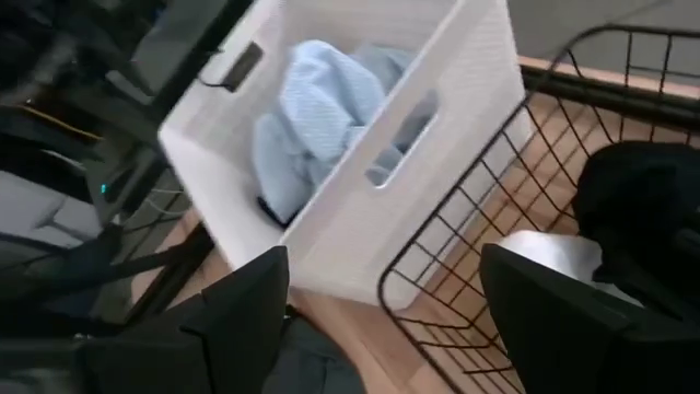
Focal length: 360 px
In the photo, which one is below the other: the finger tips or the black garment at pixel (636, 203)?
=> In the photo, the finger tips are below the black garment at pixel (636, 203).
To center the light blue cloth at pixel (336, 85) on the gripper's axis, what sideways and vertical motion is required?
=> It's 3.3 centimeters left and 3.6 centimeters up.
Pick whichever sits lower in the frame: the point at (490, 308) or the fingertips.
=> In the frame, the point at (490, 308) appears lower than the fingertips.
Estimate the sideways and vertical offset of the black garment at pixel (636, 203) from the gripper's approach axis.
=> You'd move 16.9 centimeters right and 2.7 centimeters down.
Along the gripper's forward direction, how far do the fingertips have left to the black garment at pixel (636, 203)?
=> About 11.7 centimeters, forward only.
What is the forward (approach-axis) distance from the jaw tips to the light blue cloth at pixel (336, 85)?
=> Approximately 28.0 centimeters.
